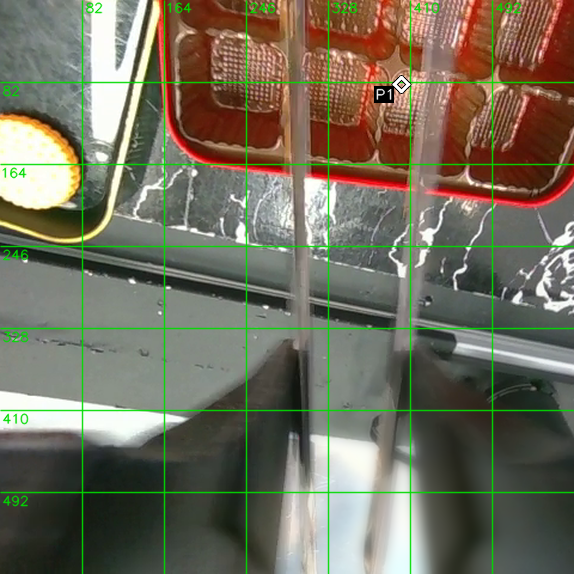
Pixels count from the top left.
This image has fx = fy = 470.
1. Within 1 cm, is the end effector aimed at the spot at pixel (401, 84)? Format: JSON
{"estimate": false}
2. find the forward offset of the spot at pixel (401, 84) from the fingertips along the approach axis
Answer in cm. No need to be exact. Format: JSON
{"estimate_cm": 15}
